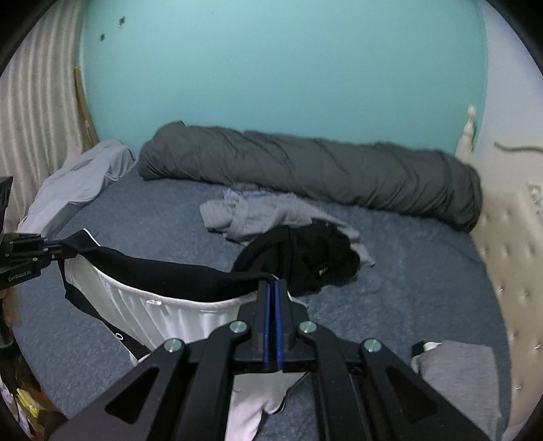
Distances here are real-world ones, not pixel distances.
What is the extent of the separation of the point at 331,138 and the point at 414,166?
43.7cm

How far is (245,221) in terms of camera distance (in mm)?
652

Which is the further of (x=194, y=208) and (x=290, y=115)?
(x=290, y=115)

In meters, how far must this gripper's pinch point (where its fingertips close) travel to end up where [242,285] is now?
0.02

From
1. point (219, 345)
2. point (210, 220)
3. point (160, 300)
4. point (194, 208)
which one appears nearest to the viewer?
point (219, 345)

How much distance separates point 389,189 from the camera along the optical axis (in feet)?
2.37

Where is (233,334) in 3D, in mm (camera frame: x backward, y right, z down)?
(-74, -15, 41)

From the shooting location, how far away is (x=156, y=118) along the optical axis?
1088 mm

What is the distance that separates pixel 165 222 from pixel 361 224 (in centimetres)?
75.3

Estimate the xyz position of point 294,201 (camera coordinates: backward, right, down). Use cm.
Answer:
(-79.0, 9.0, -11.6)

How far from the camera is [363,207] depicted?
794 mm

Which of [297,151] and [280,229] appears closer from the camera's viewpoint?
[280,229]

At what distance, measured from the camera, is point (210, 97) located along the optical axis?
95.1cm

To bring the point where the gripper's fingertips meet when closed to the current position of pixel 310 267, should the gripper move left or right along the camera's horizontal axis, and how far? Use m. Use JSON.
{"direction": "right", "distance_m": 0.100}

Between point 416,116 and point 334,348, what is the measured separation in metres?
1.13

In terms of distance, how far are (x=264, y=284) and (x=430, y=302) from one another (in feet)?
2.03

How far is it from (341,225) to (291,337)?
2.159ft

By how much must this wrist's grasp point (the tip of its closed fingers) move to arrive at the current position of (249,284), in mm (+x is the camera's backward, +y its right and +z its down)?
(8, -14, -5)

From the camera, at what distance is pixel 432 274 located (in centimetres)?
52.8

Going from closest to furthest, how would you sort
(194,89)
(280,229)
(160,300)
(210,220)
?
(160,300)
(280,229)
(210,220)
(194,89)

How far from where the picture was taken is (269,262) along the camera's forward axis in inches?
18.39

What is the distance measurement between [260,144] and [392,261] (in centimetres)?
73.9

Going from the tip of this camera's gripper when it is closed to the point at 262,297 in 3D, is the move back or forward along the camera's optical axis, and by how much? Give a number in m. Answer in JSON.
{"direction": "back", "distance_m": 0.027}

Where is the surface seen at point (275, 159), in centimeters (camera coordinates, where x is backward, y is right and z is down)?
(-85.8, 1.8, -31.0)

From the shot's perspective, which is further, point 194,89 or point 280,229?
point 194,89

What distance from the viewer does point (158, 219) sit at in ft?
2.48

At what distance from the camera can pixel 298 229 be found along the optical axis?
55.2 cm
